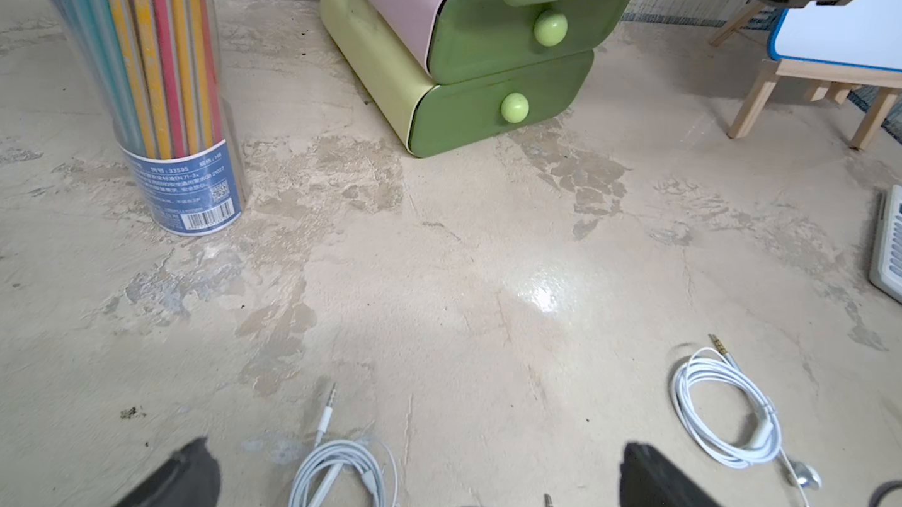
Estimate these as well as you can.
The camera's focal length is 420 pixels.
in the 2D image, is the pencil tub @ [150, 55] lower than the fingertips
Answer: no
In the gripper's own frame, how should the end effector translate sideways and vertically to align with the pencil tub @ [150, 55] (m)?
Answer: left 0.125, up 0.065
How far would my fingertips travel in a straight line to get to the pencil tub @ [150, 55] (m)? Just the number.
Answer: 0.203
